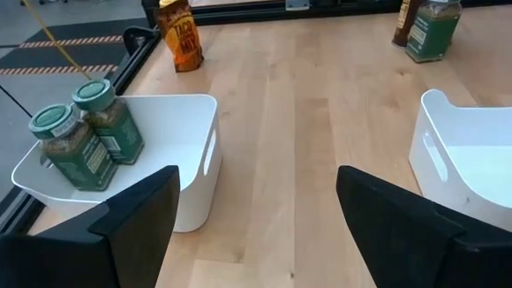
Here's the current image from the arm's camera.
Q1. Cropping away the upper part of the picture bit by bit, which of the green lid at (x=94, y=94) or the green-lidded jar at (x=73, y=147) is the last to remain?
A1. the green-lidded jar

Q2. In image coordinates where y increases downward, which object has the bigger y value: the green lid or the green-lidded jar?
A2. the green-lidded jar

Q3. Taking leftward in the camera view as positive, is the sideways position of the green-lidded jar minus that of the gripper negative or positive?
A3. positive

